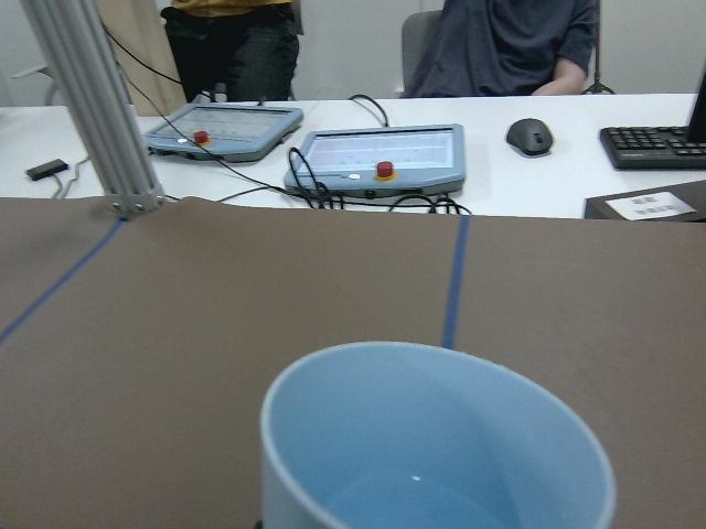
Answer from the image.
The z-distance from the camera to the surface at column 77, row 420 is 14.5 in.
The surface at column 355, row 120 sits 40.8 in from the camera.
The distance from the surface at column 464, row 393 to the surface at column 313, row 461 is 2.3 in.
